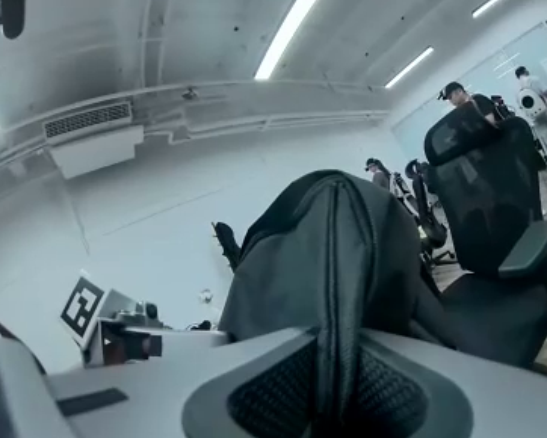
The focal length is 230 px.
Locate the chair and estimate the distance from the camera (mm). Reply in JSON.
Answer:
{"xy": [500, 239], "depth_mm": 609}

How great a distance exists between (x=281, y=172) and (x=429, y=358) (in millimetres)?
3753

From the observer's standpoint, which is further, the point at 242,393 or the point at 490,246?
the point at 490,246

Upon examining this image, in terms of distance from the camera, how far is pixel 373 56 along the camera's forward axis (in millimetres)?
4018

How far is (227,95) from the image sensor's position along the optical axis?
3314mm

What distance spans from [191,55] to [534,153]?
11.617 feet

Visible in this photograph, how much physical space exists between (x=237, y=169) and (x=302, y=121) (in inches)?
60.97

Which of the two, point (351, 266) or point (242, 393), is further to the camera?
point (351, 266)

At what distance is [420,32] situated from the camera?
3.257m

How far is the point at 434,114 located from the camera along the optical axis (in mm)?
4212

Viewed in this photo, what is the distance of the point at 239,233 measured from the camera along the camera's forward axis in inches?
122.92

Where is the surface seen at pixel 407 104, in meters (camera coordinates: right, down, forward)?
(3.193, -2.944, 4.711)

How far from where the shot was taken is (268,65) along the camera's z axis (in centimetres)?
236.4

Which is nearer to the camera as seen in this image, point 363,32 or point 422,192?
point 422,192

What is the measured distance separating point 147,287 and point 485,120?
309.9 cm

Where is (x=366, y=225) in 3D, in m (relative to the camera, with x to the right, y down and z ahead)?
(0.042, 0.003, 0.098)

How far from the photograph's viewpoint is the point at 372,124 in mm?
5281

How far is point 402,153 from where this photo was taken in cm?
526.7

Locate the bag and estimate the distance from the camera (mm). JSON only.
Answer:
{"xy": [334, 277], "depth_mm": 98}
